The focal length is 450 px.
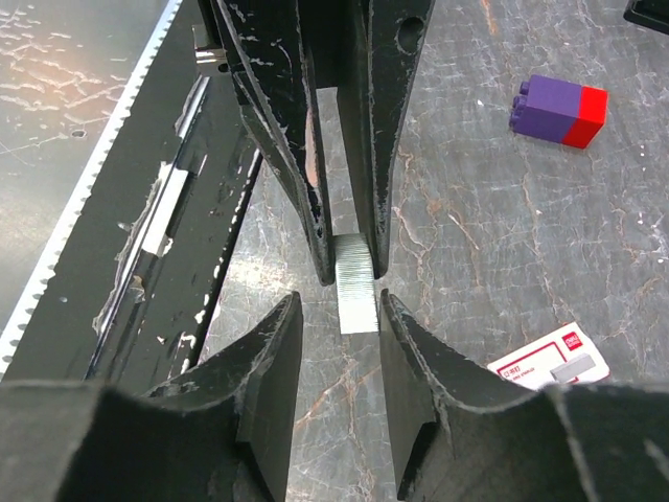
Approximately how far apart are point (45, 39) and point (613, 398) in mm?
499

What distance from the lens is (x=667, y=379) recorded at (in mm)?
282

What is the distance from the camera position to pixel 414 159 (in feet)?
1.15

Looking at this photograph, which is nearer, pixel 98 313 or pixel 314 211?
pixel 314 211

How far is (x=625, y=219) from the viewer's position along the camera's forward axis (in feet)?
1.07

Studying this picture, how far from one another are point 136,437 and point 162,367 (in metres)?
0.28

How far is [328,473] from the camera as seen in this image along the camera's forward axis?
0.27 m

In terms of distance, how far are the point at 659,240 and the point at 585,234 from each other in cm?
5.3

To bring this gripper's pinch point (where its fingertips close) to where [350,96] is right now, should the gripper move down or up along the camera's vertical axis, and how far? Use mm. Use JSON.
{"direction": "up", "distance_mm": 66}

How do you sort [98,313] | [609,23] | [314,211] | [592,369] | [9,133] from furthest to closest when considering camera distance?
[609,23] → [9,133] → [98,313] → [592,369] → [314,211]

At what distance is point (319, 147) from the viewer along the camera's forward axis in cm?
13.6

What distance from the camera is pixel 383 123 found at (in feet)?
0.43

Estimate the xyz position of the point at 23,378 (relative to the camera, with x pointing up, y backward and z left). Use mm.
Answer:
(-81, -290, 198)

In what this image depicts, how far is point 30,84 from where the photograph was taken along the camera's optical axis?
381 millimetres

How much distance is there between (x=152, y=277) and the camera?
1.038ft

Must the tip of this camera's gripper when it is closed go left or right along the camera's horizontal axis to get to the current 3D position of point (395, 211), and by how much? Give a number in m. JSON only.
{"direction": "right", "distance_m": 0.043}

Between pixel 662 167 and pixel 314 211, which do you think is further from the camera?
pixel 662 167

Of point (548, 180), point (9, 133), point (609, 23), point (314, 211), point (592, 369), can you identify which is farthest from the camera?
point (609, 23)

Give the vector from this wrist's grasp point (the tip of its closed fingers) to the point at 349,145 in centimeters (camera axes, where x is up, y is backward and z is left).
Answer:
(5.4, -0.9, -0.3)

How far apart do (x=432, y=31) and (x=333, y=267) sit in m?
0.33

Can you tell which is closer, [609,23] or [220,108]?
[220,108]

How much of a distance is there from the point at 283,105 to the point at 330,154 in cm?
23.2

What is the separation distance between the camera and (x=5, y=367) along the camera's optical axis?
0.29 m

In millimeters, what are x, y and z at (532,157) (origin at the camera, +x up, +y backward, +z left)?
(73, -347, -155)

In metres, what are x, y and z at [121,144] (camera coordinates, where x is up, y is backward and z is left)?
(0.083, -0.356, 0.166)

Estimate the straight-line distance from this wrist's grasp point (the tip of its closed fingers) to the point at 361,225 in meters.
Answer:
0.03

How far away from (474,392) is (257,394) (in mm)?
35
